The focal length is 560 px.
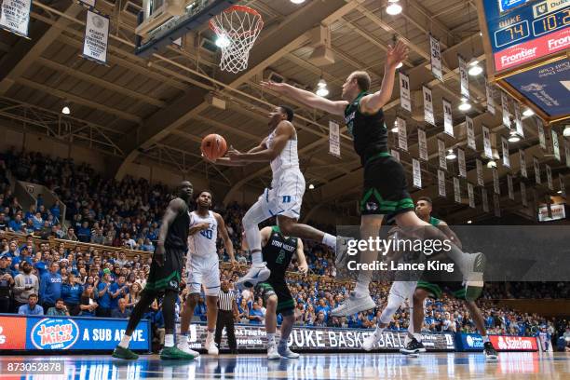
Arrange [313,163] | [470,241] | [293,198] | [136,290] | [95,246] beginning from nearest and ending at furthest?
1. [293,198]
2. [136,290]
3. [95,246]
4. [313,163]
5. [470,241]

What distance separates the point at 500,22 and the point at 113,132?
19190 millimetres

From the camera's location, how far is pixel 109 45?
17.0 m

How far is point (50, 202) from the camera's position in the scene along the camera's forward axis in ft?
62.6

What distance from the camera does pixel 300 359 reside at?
21.7ft

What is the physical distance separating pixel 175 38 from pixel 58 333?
16.9 ft

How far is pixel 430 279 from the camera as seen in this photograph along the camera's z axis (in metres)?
7.43

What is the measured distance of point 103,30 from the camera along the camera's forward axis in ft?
42.0

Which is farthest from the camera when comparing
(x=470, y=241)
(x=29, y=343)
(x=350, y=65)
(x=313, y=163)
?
(x=470, y=241)

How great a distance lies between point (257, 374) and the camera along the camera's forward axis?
11.7 ft

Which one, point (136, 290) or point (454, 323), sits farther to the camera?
point (454, 323)

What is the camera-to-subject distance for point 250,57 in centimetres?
1780

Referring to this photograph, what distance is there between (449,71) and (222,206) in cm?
1240

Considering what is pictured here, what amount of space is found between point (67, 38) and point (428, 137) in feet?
54.6

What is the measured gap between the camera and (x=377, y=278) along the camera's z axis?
19.9 metres

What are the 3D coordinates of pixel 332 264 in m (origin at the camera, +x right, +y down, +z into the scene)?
(2.22, 3.47, 25.78)

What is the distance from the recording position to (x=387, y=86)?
4539 millimetres

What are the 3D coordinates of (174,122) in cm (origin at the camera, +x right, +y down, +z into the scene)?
(-418, -256, 2106)

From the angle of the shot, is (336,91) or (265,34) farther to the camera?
(336,91)

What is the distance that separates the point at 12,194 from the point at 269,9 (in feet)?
33.2

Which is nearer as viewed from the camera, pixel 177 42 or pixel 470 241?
pixel 177 42

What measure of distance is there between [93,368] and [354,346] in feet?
37.1

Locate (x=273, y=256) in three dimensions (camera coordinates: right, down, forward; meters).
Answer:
(-0.14, 0.83, 6.90)
